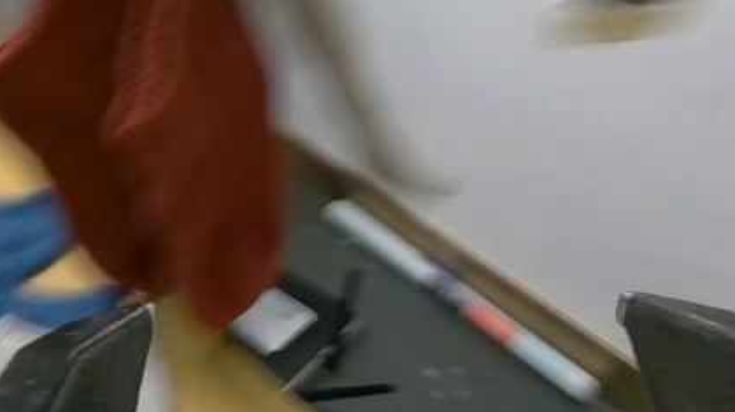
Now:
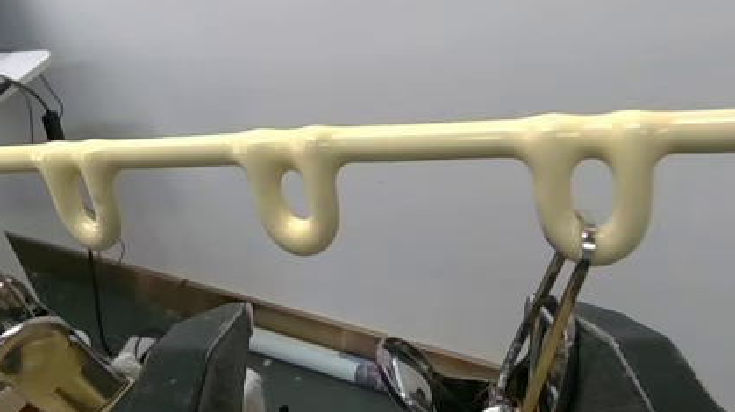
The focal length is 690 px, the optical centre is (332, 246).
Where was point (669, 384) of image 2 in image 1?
on the gripper
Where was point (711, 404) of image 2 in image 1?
on the gripper
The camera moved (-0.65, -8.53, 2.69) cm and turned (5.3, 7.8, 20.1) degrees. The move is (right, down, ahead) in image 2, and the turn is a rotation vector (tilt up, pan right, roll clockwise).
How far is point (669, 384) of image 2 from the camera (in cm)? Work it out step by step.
In image 1: it moves with the camera, so can't triangulate
Depth by eye ≈ 7.2 cm
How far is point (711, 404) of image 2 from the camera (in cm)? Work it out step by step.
In image 1: it moves with the camera, so can't triangulate
Depth by eye ≈ 7.0 cm
